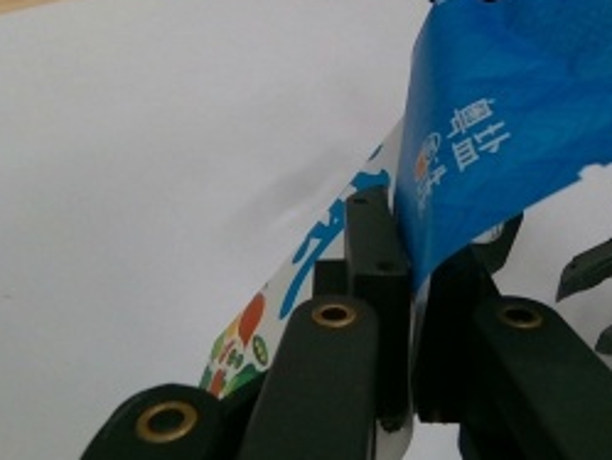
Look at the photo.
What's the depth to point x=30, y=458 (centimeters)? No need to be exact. 22 cm
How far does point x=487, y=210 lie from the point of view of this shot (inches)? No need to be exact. 3 in
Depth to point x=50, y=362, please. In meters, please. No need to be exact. 0.24 m
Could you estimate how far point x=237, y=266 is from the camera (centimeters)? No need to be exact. 30 cm
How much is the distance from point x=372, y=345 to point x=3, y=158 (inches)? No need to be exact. 11 in
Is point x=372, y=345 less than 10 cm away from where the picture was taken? yep
